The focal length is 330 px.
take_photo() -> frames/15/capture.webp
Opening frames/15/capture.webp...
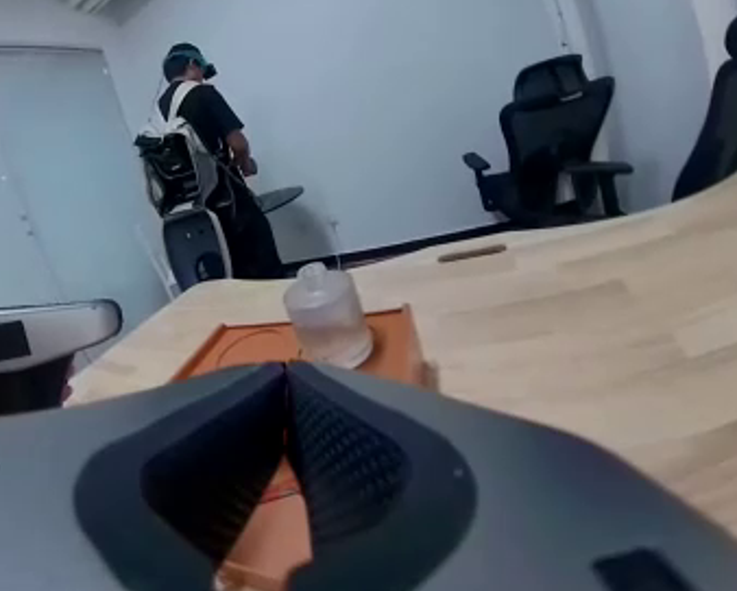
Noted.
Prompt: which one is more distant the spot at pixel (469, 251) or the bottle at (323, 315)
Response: As for the spot at pixel (469, 251) and the bottle at (323, 315), the farther away is the spot at pixel (469, 251).

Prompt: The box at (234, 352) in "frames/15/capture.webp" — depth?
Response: As far as I can tell, the box at (234, 352) in "frames/15/capture.webp" is 37cm from the camera.

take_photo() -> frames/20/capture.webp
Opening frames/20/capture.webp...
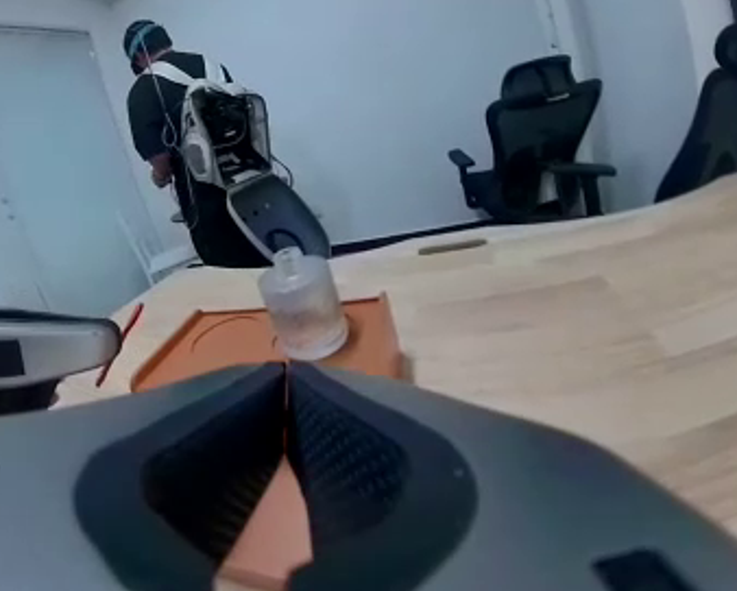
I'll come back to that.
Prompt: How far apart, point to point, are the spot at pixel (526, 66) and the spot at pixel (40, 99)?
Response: The distance of the spot at pixel (526, 66) from the spot at pixel (40, 99) is about 276cm.

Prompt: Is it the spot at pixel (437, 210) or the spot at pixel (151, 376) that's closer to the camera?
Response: Comparing how far the spot at pixel (437, 210) and the spot at pixel (151, 376) are from the camera, the nearer is the spot at pixel (151, 376).

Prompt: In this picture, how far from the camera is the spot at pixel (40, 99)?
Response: The camera is separated from the spot at pixel (40, 99) by 118cm.

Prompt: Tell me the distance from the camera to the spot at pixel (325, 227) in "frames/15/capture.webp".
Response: In camera coordinates, the spot at pixel (325, 227) in "frames/15/capture.webp" has a depth of 235cm.

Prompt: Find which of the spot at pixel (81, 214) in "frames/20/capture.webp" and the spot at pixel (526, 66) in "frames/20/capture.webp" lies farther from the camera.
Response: Looking at the spot at pixel (81, 214) in "frames/20/capture.webp" and the spot at pixel (526, 66) in "frames/20/capture.webp", the one further back is the spot at pixel (81, 214) in "frames/20/capture.webp".

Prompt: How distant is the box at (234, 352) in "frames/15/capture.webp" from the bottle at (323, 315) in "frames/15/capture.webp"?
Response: As the crow flies, the bottle at (323, 315) in "frames/15/capture.webp" to the box at (234, 352) in "frames/15/capture.webp" is 15cm.

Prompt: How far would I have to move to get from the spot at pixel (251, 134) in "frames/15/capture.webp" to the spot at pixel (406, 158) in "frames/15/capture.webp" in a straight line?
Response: A string stretched from the spot at pixel (251, 134) in "frames/15/capture.webp" to the spot at pixel (406, 158) in "frames/15/capture.webp" would measure 111cm.

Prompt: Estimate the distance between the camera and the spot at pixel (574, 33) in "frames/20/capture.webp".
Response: Relative to the camera, the spot at pixel (574, 33) in "frames/20/capture.webp" sits at a depth of 116cm.

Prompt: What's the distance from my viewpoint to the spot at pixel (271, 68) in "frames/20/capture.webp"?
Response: The distance from the camera to the spot at pixel (271, 68) in "frames/20/capture.webp" comes out to 175cm.

